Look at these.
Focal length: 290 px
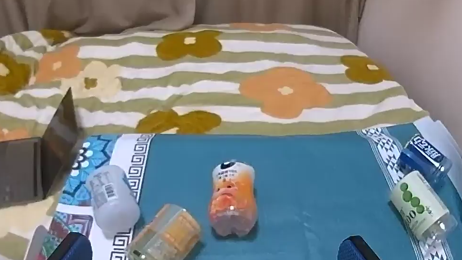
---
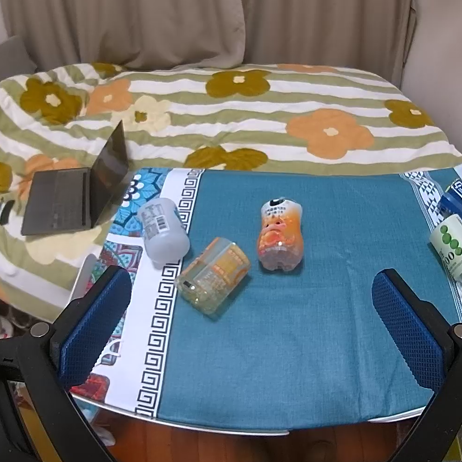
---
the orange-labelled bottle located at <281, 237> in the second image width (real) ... 2 inches
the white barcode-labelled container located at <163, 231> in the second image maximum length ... 4 inches
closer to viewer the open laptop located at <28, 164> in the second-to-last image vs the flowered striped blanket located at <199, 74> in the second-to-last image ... The open laptop
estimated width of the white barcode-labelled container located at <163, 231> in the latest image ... 2 inches
